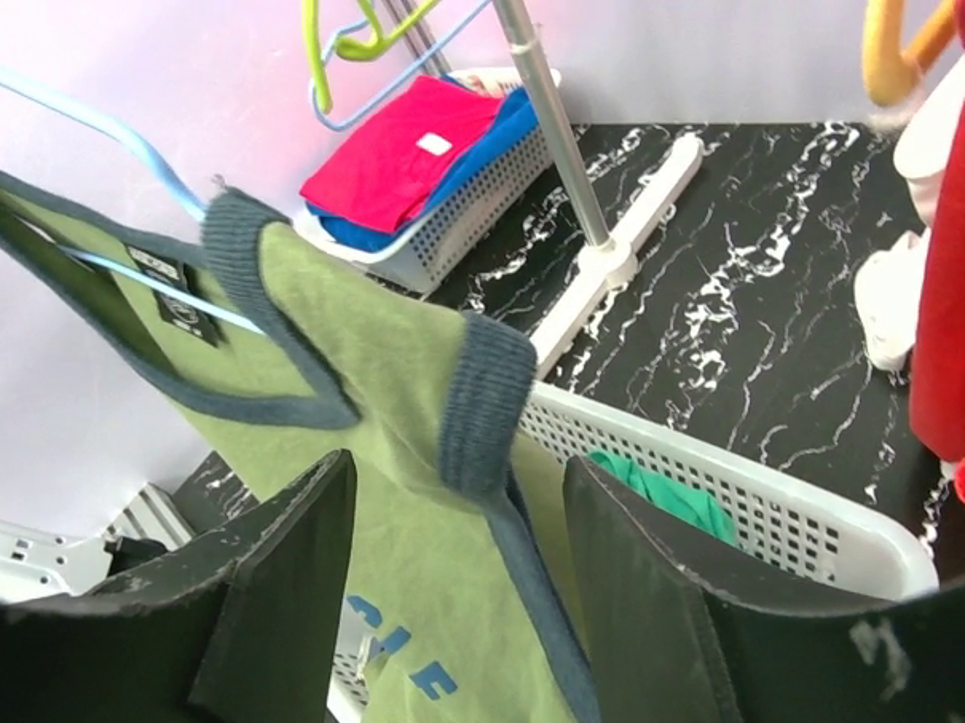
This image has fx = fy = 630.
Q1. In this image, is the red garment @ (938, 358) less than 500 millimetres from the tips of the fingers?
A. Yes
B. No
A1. A

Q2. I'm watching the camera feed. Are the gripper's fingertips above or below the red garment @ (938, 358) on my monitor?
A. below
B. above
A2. A

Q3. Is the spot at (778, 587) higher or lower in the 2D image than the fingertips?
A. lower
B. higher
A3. A

